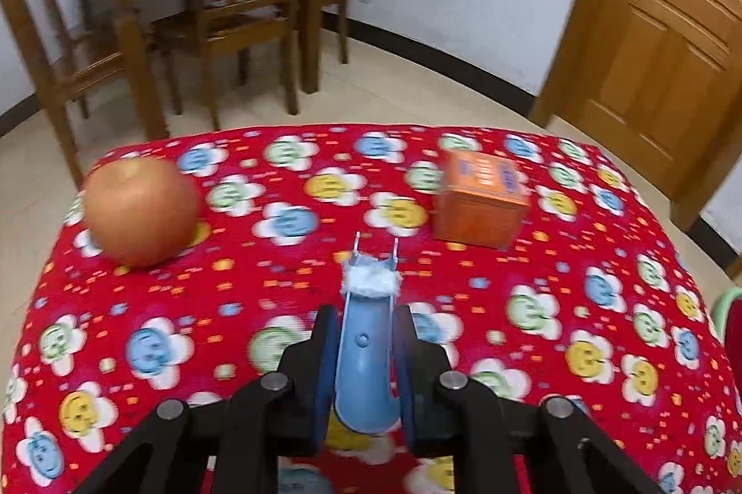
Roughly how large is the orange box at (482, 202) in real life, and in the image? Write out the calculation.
Actual size ≈ 5.8 cm
Opposite edges: (476, 244), (489, 155)
Size in pixels = √((489 − 476)² + (244 − 155)²) = 90 px
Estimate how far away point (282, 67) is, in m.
1.151
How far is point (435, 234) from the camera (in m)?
0.221
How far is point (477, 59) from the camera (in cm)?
152.4
